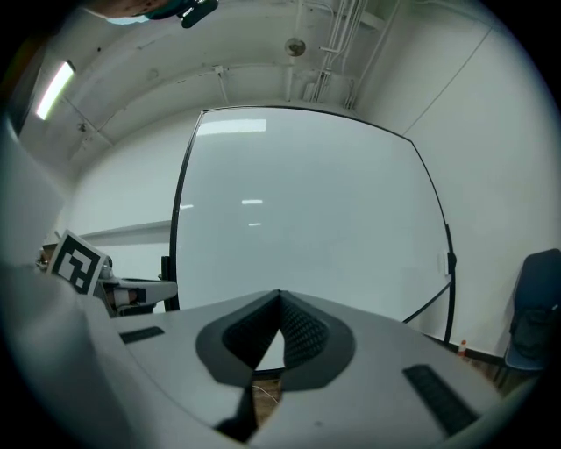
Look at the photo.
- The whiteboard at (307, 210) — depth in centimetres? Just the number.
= 39.0
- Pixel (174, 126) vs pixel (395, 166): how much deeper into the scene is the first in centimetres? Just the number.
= 62.6
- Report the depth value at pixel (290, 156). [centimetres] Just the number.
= 42.8
